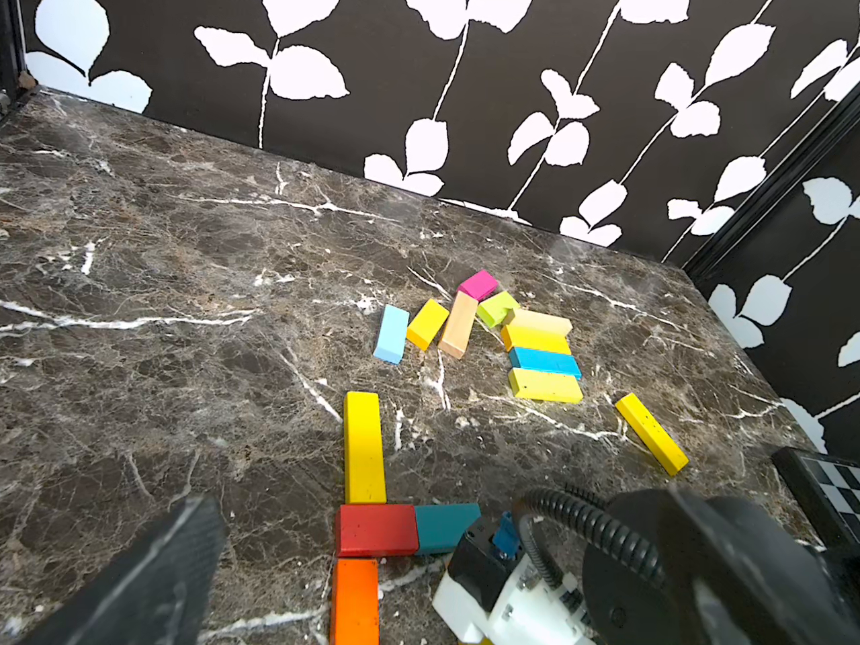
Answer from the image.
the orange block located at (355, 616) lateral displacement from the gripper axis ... left 4.9 cm
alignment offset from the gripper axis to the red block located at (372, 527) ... left 4.3 cm, down 23.1 cm
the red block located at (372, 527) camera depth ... 33.5 cm
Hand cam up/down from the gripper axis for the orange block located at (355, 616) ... down
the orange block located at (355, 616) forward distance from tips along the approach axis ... 10.1 cm
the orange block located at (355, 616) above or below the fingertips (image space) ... below
